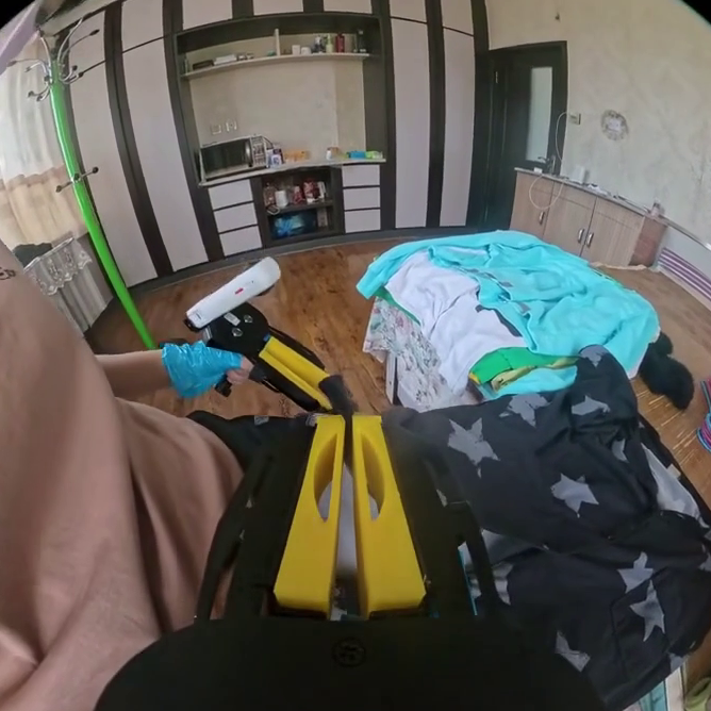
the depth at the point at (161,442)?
22.9 cm.

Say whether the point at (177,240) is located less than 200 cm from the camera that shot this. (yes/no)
No.

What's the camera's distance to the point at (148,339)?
169.9 cm.

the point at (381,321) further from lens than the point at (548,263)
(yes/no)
Yes.

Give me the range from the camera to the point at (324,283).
252.3 cm.

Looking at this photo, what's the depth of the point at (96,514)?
12.3 cm.

